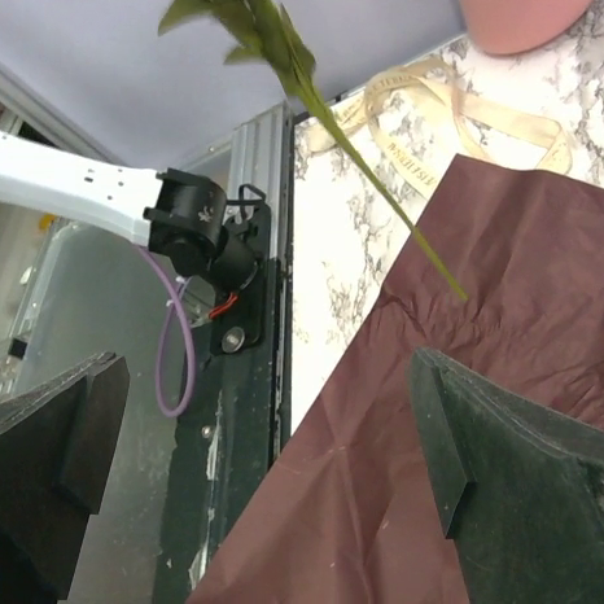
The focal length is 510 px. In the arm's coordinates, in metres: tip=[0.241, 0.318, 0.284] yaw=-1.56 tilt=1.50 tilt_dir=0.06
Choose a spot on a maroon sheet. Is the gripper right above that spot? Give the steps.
Maroon sheet: at (577, 274)
Where the gripper would land: (494, 521)
Offset right in the picture ≈ 0.101 m
Offset up in the picture ≈ 0.160 m
Picture right, in the arm's axes = (cos(yaw), sin(yaw)) = (cos(-1.56), sin(-1.56)) = (0.011, -1.000)
Picture up, in the arm's axes = (-sin(yaw), cos(yaw)) = (1.000, 0.011)
Move = offset right × picture right + offset up × picture up = 0.101 × (0.011, -1.000) + 0.160 × (1.000, 0.011) = (0.161, -0.099) m
New position = tip + move = (0.241, 0.318) + (0.161, -0.099) = (0.402, 0.219) m
Distance to move = √(0.161² + (-0.099)²) = 0.189 m
Lined up (within 0.02 m)? 0.189 ≥ 0.02, so no
